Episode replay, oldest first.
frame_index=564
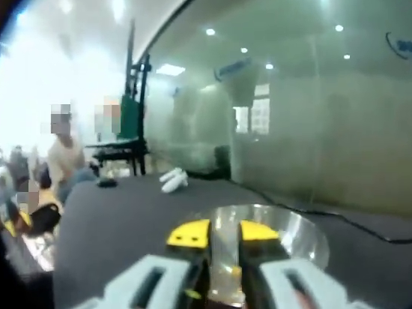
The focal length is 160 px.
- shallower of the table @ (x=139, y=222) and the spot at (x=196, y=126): the table @ (x=139, y=222)
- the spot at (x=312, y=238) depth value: 6.1 inches
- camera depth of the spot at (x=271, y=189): 22.8 inches
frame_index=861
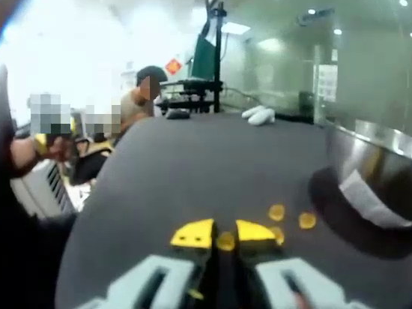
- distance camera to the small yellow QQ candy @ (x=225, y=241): 4.3 inches
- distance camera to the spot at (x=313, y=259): 3.0 inches
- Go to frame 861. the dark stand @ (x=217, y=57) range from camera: 30.9 inches
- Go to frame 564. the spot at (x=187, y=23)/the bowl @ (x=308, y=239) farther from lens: the spot at (x=187, y=23)
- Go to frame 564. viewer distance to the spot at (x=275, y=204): 17.6 inches
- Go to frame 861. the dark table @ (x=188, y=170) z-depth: 8.6 inches
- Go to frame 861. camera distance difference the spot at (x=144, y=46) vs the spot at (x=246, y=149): 85.9 inches
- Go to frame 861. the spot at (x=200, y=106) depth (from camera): 65.1 inches
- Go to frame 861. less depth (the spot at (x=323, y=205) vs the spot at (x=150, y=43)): the spot at (x=323, y=205)
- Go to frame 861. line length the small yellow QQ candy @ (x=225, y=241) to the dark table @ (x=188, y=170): 4.9 inches
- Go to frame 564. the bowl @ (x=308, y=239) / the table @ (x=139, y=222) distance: 14.4 inches
